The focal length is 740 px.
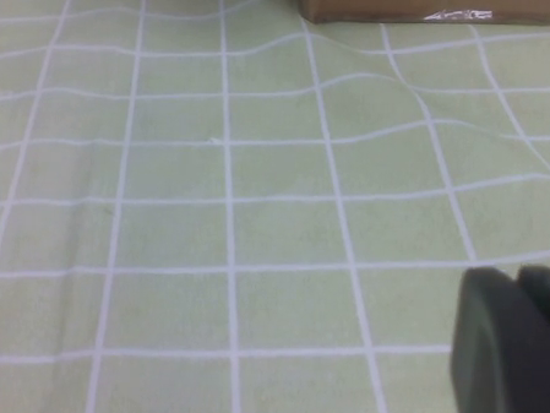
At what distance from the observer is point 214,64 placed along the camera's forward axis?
1.305ft

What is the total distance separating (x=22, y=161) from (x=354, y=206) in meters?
0.153

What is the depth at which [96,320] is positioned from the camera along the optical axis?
273 mm

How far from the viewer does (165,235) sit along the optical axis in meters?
0.305

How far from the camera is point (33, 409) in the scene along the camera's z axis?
246 mm

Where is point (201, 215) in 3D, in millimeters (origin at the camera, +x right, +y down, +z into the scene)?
(-31, 4, 315)

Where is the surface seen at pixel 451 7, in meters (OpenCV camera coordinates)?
(0.098, -0.111, 0.420)

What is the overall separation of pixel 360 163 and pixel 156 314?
4.76 inches

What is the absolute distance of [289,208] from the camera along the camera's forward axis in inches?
12.53

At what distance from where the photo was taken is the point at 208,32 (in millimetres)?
421

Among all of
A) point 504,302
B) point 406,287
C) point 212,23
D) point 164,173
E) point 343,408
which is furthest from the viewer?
point 212,23

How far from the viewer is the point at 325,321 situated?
276 mm

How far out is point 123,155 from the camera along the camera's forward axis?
1.121 ft

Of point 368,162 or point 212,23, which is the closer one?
point 368,162

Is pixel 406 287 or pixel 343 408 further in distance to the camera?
pixel 406 287

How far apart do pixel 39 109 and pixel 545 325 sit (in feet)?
1.032

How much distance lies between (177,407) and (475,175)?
0.169 meters

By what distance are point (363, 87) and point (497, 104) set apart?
0.066m

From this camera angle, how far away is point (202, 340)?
26.8 cm

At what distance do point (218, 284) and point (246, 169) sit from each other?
69 millimetres

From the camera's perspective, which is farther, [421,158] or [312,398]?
[421,158]

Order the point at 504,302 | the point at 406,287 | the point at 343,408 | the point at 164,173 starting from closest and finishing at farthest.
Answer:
1. the point at 504,302
2. the point at 343,408
3. the point at 406,287
4. the point at 164,173

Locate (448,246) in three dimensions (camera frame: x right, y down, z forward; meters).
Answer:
(0.069, 0.016, 0.304)
